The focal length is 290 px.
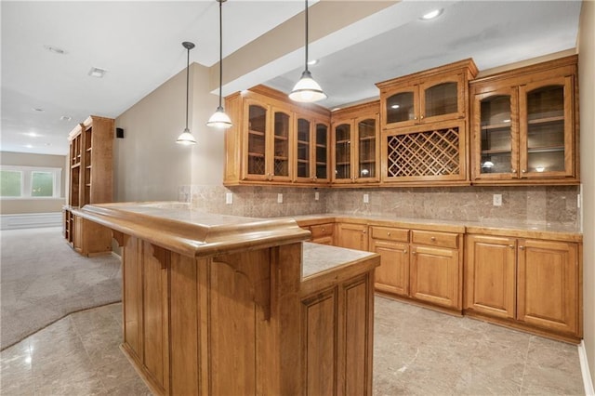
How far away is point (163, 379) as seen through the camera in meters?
1.62

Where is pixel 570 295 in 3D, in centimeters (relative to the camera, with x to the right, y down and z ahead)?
(217, 77, 228)

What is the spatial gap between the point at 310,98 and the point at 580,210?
2.42 meters

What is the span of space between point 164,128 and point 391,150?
2919mm

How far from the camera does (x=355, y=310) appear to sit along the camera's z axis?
1.32 meters

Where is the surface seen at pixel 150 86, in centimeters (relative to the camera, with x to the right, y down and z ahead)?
(-201, -152, 390)

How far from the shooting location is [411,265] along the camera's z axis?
3.11m

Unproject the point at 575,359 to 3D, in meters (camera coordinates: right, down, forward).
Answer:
(2.03, 1.18, 2.09)

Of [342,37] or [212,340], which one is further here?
[342,37]

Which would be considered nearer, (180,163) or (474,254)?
(474,254)

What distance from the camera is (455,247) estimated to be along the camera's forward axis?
283cm

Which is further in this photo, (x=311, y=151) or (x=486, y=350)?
(x=311, y=151)

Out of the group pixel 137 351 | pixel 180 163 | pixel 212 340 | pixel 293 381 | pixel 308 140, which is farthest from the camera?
pixel 308 140

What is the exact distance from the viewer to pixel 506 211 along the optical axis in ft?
9.99

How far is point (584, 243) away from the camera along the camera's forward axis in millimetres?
2094

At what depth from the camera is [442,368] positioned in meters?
1.96

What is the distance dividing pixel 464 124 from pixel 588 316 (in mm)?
1900

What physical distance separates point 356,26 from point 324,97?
62 centimetres

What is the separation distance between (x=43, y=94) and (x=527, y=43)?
599 centimetres

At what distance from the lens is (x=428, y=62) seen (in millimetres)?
3092

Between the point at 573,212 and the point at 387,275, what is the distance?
1838 mm

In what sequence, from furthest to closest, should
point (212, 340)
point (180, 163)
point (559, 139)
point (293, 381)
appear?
point (180, 163)
point (559, 139)
point (212, 340)
point (293, 381)

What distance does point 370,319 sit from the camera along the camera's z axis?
1416 mm
